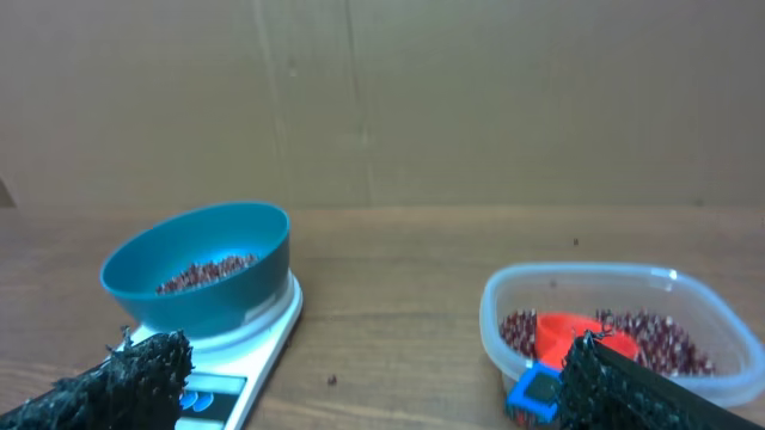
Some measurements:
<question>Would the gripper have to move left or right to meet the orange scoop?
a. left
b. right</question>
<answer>b.</answer>
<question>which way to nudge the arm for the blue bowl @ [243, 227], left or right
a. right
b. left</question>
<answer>b.</answer>
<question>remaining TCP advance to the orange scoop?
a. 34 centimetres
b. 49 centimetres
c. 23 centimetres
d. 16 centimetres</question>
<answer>d.</answer>
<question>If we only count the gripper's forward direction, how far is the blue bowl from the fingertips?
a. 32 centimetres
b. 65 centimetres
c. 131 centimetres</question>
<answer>a.</answer>
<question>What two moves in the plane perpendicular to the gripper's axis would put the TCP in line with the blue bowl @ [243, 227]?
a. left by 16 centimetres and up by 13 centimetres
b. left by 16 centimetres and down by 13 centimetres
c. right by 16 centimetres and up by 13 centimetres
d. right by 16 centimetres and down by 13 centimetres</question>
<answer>b.</answer>
